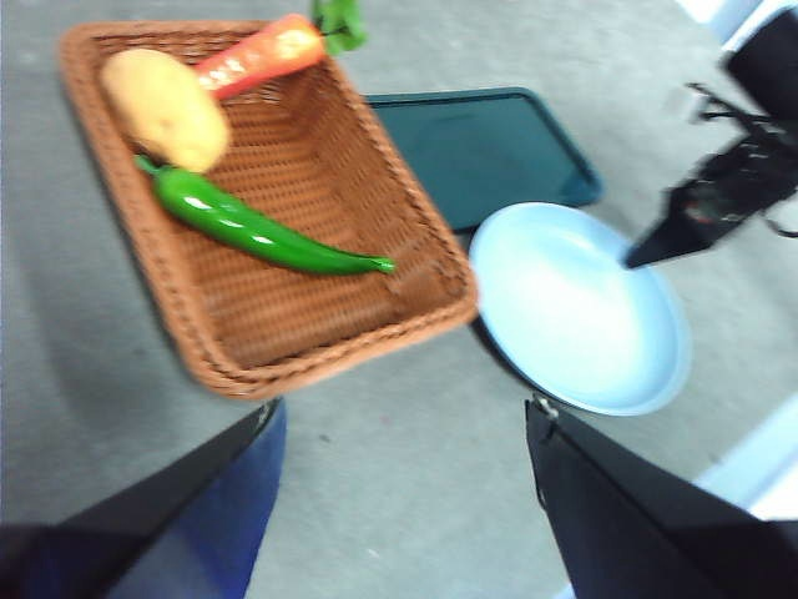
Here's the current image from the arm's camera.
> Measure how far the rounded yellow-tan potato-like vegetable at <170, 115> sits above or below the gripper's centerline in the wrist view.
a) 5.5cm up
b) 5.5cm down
a
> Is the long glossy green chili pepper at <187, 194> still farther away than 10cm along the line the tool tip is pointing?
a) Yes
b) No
a
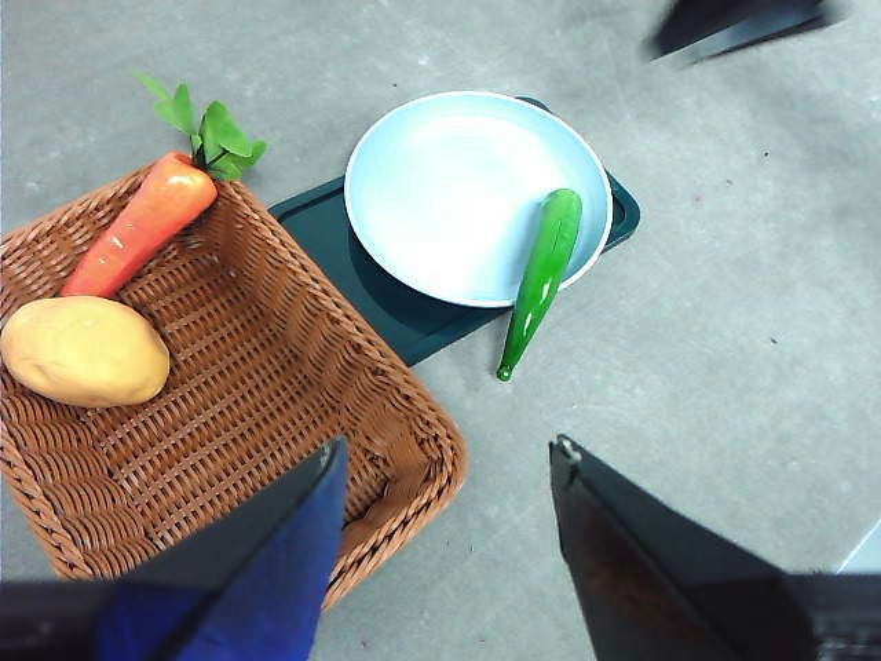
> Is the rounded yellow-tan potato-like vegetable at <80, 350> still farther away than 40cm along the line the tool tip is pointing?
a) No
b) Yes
a
